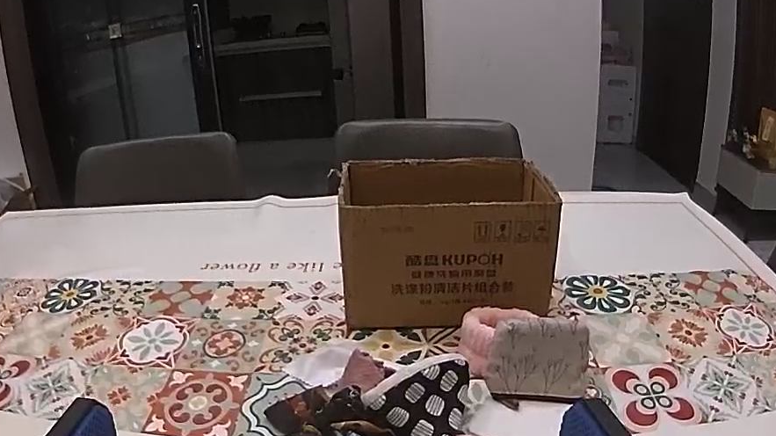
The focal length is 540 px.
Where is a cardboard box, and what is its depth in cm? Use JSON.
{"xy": [438, 240], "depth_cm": 54.4}
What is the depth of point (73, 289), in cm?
73.5
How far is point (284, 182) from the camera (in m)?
3.113
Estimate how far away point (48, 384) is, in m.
0.540
